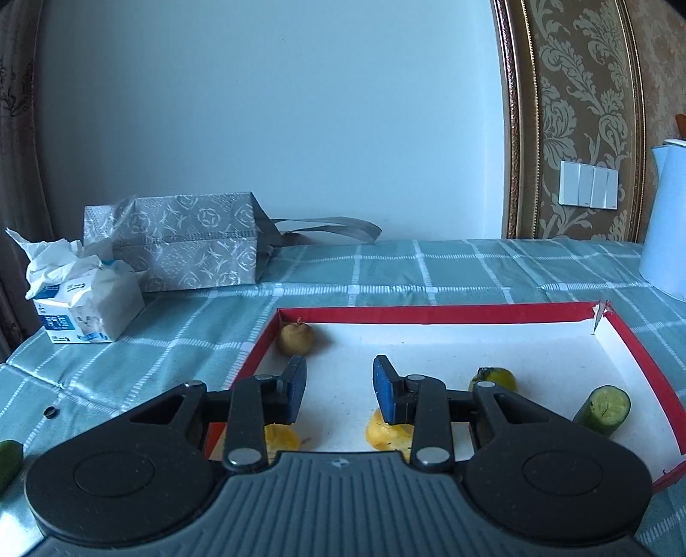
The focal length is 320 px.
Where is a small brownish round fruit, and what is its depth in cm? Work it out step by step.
Location: (294, 338)
Edge pixels: (280, 331), (314, 347)
Apparent span = √((314 − 280)² + (347 − 331)²) = 38 px
Physical span ≈ 3.2 cm
Distance = focal length × physical span ÷ apparent span = 320 × 3.2 ÷ 38 = 26.9 cm
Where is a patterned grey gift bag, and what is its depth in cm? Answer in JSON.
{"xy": [185, 244], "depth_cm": 39.2}
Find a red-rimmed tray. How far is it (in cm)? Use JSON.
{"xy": [429, 313], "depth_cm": 26.8}
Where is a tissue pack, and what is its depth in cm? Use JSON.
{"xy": [82, 303], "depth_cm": 27.0}
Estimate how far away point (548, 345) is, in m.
0.242
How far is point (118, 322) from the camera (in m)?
0.310
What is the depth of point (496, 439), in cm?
6.1
